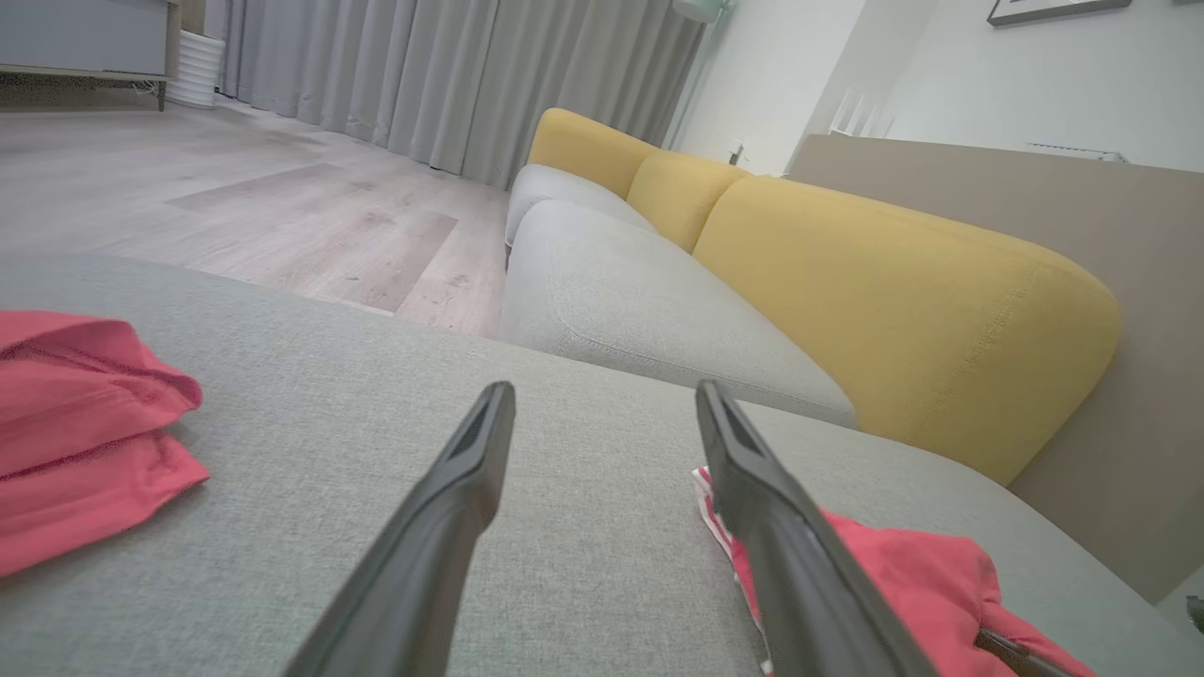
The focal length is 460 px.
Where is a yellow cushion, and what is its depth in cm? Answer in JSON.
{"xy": [955, 322], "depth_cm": 69.1}
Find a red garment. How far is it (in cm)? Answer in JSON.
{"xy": [94, 466], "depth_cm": 15.5}
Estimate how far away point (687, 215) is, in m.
1.75
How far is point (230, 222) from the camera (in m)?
1.28
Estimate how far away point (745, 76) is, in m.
2.35
